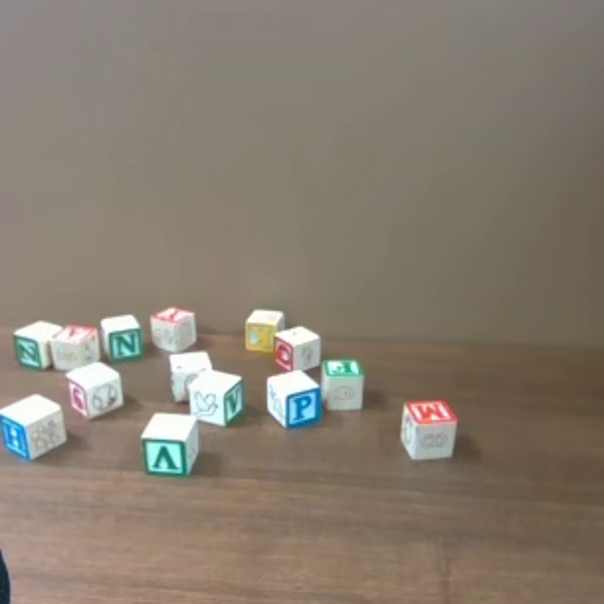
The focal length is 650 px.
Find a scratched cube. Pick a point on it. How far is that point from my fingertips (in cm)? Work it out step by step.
Where the fingertips would meet: at (317, 590), depth ≈ 9.5 cm
Scratched cube: at (32, 422), depth ≈ 43.0 cm
Ahead = object depth - fingertip depth = 43.0 - 9.5 = 33.5 cm
Right of the fingertips ≈ -19.2 cm
Down from the fingertips ≈ 1.1 cm
Straight-line distance = √(ahead² + right² + down²) = √(33.5² + (-19.2)² + 1.1²) = 38.6 cm
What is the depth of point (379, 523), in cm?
38.7
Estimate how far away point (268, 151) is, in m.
0.565
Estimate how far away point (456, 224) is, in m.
0.587
